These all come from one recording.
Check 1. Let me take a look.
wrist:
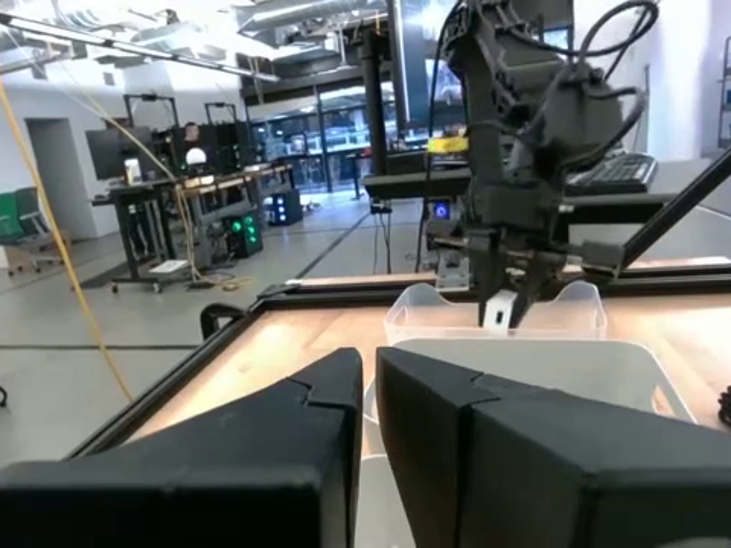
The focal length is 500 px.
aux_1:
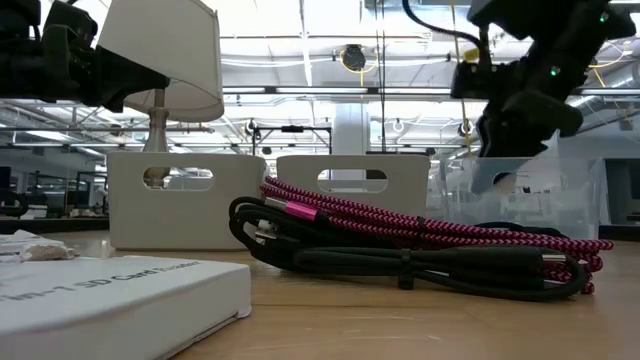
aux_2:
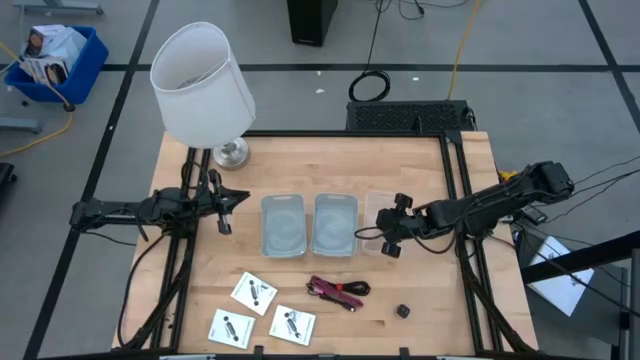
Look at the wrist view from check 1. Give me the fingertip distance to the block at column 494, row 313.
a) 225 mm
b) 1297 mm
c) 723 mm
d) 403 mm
d
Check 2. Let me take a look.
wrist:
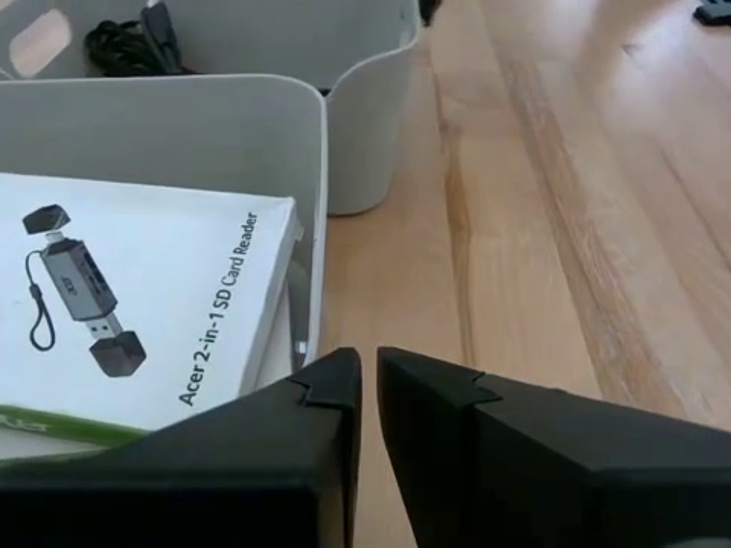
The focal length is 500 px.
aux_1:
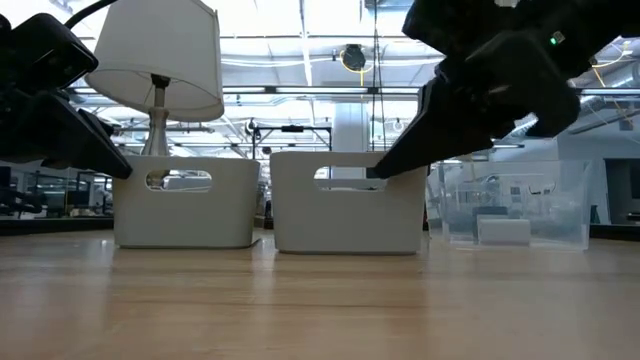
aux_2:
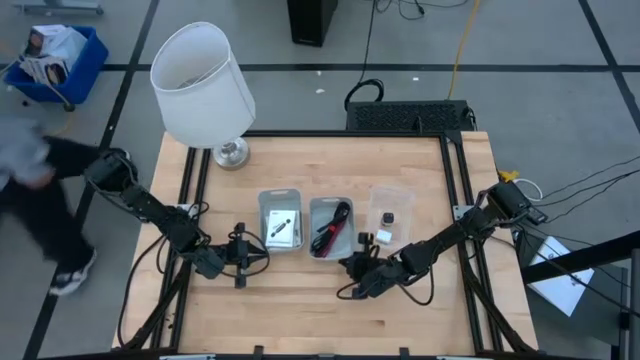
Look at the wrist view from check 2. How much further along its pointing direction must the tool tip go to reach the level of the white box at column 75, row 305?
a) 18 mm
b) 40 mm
b
